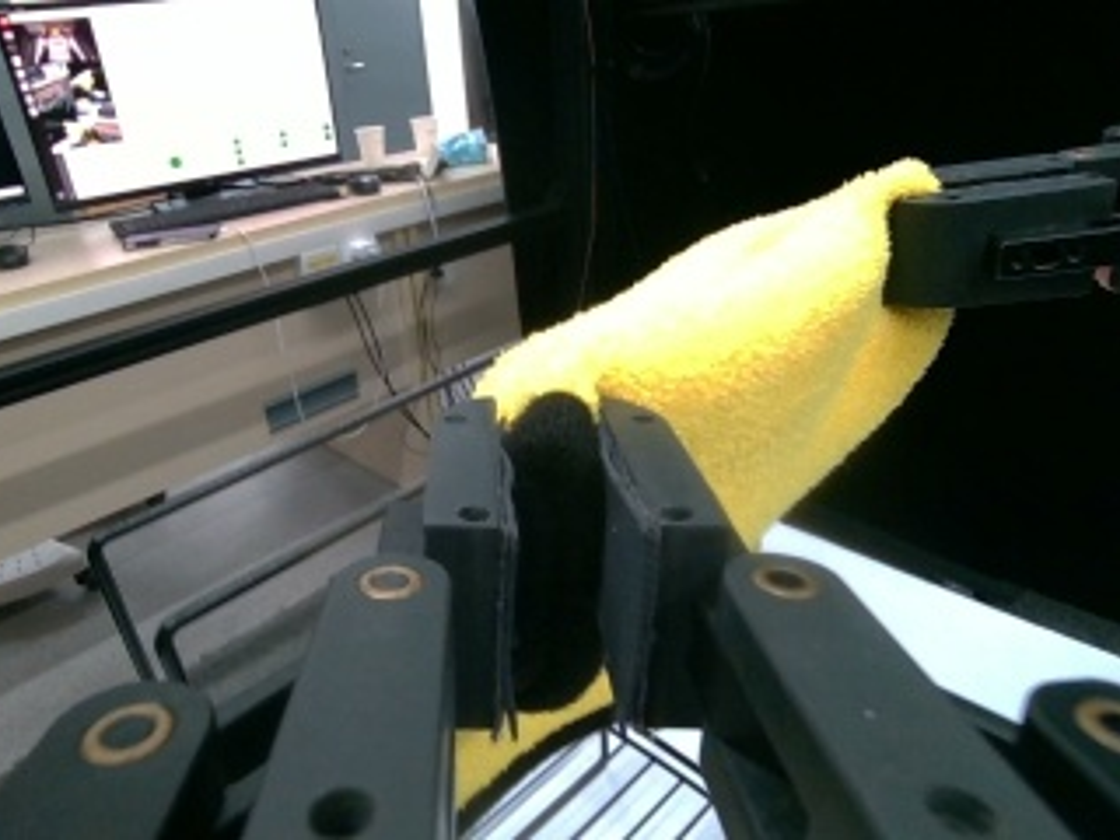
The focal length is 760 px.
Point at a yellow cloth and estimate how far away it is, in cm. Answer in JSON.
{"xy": [750, 341], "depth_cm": 13.8}
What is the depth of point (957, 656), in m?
0.466
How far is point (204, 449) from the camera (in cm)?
140.5
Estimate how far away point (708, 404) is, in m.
0.132
